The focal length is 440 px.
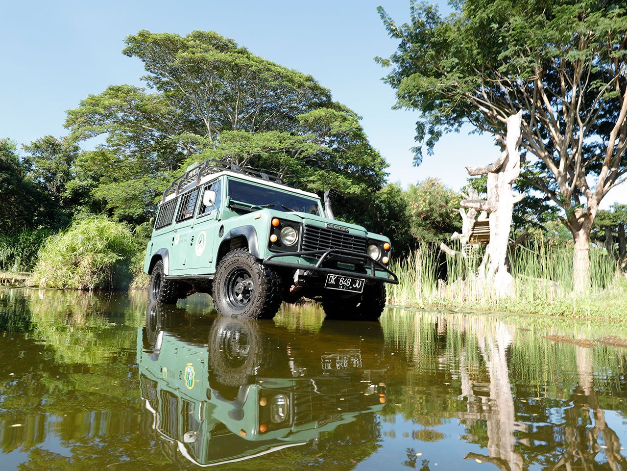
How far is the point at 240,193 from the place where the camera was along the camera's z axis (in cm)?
652

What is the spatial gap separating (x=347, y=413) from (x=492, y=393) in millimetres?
872

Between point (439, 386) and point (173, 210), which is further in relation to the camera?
point (173, 210)

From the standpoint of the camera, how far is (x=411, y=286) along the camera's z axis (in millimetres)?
10479

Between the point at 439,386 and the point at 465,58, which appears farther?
the point at 465,58

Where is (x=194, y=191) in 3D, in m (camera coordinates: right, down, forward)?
(-2.00, -0.73, 7.40)

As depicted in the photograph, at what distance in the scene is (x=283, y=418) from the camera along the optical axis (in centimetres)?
170

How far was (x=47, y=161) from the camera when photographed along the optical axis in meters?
28.1

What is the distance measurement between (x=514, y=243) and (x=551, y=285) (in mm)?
8531

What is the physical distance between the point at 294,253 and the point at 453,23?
1343 cm

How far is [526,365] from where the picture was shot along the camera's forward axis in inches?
120

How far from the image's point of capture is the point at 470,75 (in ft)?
48.7

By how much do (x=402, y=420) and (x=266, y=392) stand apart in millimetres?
645

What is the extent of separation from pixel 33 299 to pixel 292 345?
21.7 feet

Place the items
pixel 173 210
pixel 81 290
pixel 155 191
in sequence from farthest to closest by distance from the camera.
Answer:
pixel 155 191 > pixel 81 290 > pixel 173 210

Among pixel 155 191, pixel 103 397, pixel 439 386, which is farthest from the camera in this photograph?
pixel 155 191

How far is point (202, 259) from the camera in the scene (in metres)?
6.47

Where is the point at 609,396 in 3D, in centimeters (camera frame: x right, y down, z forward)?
(149, 81, 222)

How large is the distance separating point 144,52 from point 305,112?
8874 mm

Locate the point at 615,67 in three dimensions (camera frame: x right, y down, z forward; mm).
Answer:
(9025, -5005, 13197)

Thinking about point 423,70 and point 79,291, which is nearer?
point 79,291

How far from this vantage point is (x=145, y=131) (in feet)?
81.4

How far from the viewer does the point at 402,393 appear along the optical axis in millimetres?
2182
